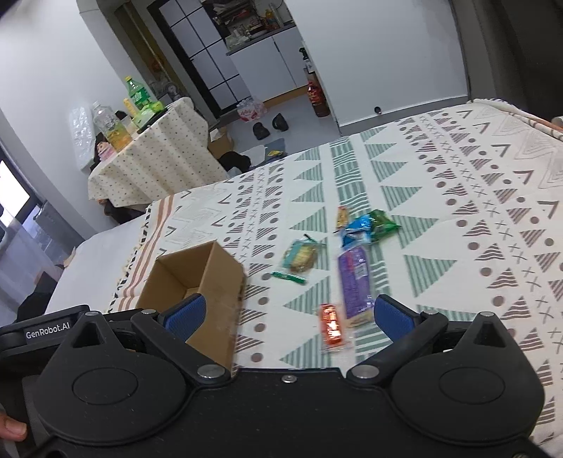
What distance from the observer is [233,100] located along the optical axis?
3.072 metres

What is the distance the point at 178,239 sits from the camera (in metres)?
0.673

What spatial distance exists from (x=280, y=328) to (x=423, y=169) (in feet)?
1.233

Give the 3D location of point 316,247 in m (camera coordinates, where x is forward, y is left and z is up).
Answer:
(0.417, -0.043, -0.026)

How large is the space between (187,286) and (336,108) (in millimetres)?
1385

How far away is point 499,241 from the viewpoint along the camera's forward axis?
28.1 cm

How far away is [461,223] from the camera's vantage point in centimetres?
33.3

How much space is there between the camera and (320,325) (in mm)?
330

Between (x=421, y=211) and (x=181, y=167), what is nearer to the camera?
(x=421, y=211)

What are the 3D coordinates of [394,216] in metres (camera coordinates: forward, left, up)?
(0.402, -0.170, 0.024)

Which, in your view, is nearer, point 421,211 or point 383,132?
point 421,211

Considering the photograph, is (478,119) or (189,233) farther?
(189,233)

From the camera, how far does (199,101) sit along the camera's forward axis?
3.031 meters

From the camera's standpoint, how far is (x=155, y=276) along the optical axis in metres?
0.429

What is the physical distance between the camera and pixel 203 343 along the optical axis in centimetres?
29.6

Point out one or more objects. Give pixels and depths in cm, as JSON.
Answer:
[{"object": "green stick", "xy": [289, 278], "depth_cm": 40.7}, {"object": "open cardboard box", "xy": [225, 278], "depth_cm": 38.0}, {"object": "blue-and-green packet", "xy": [369, 225], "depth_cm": 38.2}, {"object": "orange packet", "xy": [330, 325], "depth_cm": 30.3}, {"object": "purple bar", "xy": [353, 278], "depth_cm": 33.4}, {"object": "small yellow packet", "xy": [342, 216], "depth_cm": 44.5}]

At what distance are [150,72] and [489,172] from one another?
3573 millimetres

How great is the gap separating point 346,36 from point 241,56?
4.990 ft
